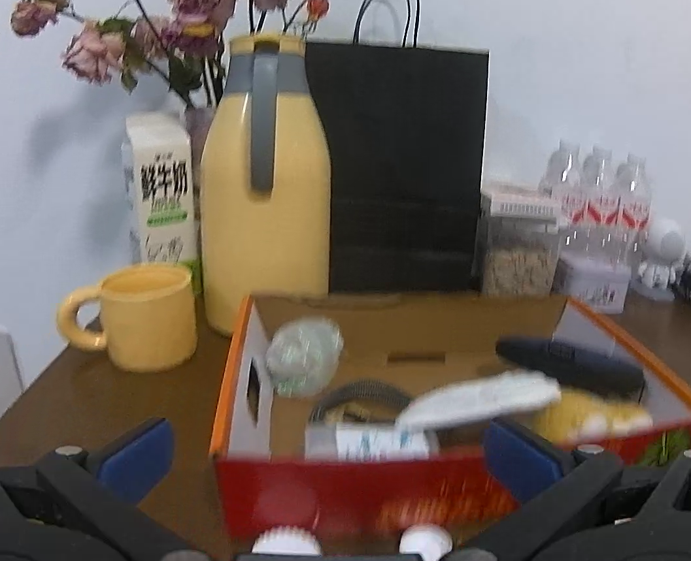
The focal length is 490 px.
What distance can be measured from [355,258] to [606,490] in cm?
55.4

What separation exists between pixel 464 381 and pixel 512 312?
89 mm

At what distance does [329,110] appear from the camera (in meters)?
0.580

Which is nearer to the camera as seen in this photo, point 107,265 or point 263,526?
point 263,526

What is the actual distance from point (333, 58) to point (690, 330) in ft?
2.024

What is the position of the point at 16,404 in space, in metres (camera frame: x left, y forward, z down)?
(0.292, 0.353, 0.108)

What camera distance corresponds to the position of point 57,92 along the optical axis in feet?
2.136

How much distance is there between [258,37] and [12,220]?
2.006ft

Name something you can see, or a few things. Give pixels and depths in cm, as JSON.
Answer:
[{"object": "yellow jug", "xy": [265, 191], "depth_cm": 43.9}, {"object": "white packet", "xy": [484, 396], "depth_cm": 30.6}, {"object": "milk carton", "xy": [160, 191], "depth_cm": 53.7}, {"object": "dark case", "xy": [569, 364], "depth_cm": 31.5}, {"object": "black paper bag", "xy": [405, 168], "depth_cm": 59.2}, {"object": "yellow mug", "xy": [144, 318], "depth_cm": 41.2}]

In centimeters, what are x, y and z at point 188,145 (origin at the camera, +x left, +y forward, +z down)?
(18.4, 54.2, -16.1)

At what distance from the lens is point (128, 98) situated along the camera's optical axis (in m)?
0.661

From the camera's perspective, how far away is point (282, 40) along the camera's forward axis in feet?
1.416

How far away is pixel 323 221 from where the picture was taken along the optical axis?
503 millimetres

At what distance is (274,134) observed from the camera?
0.407 metres

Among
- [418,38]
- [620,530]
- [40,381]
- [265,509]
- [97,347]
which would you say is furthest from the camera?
[418,38]

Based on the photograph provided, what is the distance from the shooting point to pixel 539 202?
0.561 meters

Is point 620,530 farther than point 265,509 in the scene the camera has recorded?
No

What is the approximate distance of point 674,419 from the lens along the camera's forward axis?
293 mm
